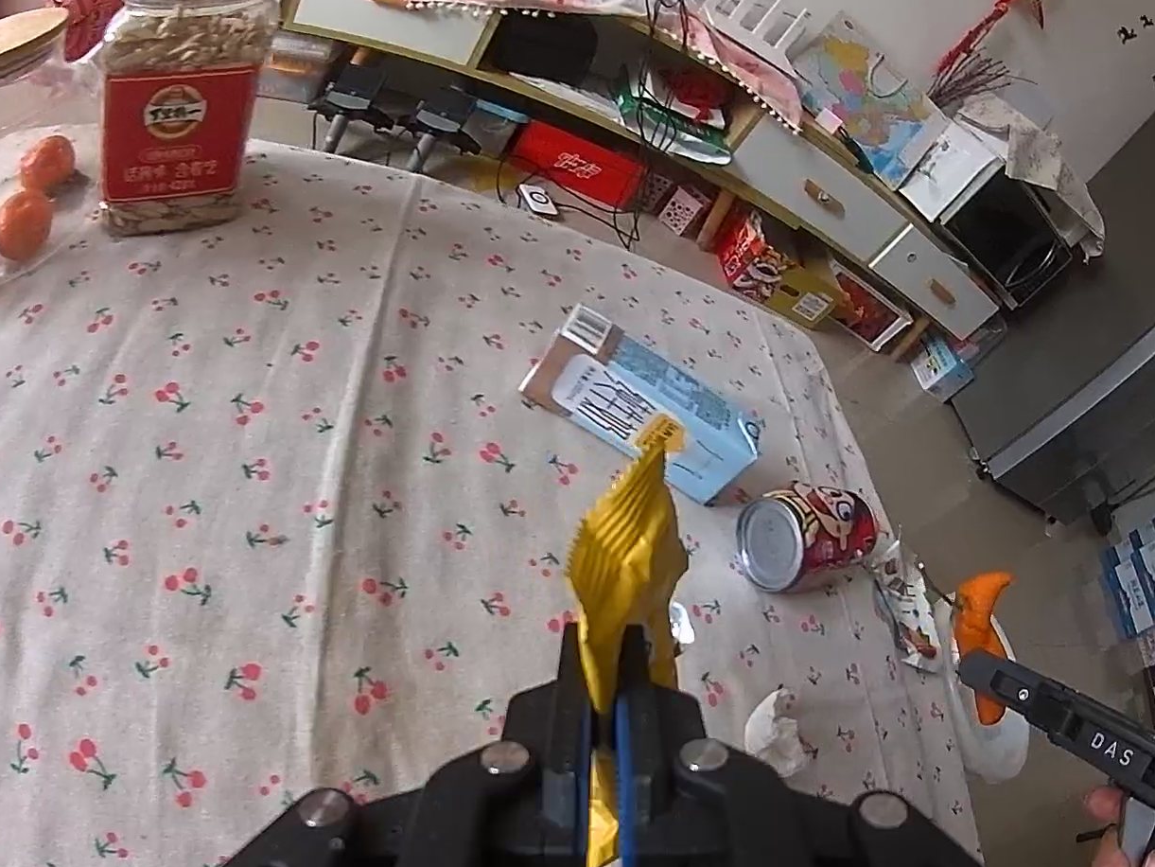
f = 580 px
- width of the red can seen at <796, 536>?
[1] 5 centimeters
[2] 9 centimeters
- 1
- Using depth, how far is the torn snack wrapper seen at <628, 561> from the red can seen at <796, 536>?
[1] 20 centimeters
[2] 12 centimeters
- 1
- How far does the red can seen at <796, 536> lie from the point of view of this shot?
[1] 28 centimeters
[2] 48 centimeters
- 1
